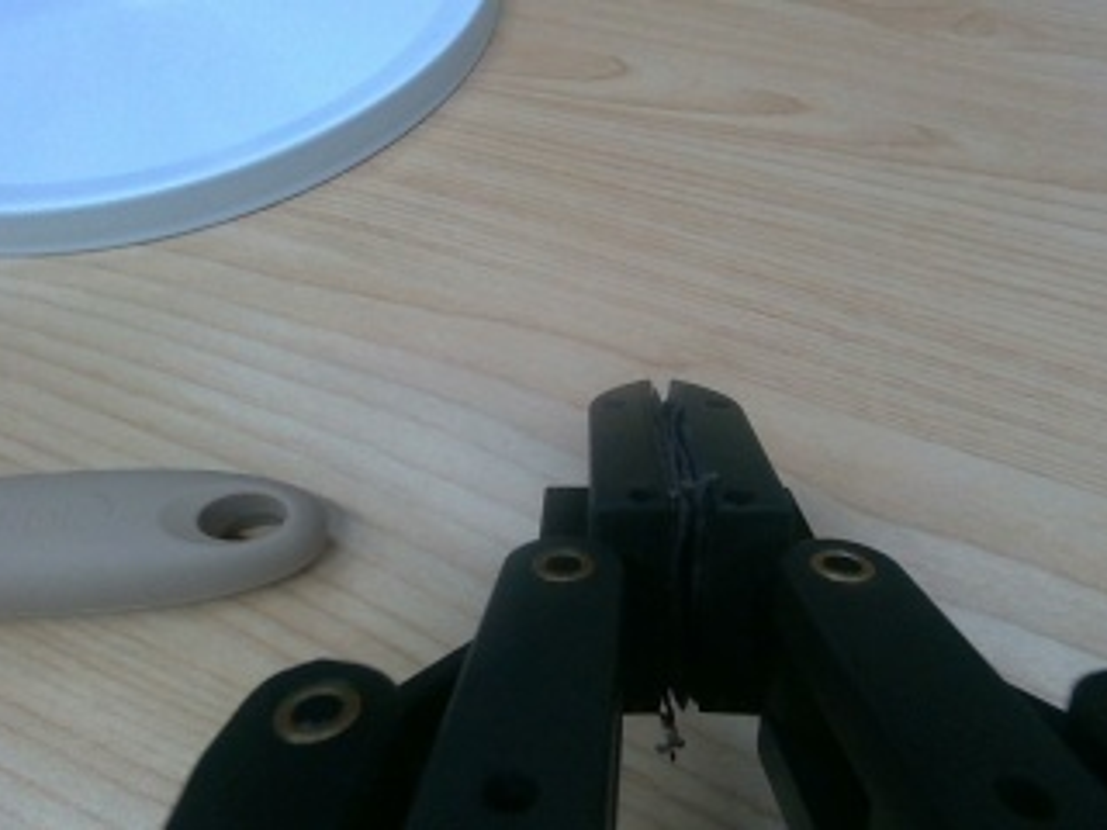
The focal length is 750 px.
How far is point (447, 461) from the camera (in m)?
0.141
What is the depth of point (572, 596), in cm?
6.6
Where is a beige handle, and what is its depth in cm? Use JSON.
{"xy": [67, 544], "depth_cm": 11.5}
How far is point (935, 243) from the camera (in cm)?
17.1
